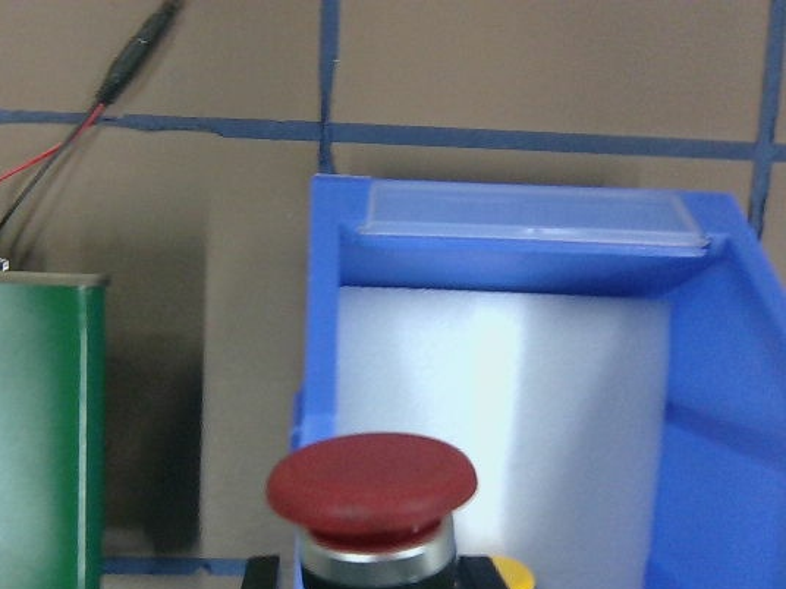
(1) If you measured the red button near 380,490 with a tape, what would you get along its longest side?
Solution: 4.0 centimetres
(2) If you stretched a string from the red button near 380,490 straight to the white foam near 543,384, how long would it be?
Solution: 24.3 centimetres
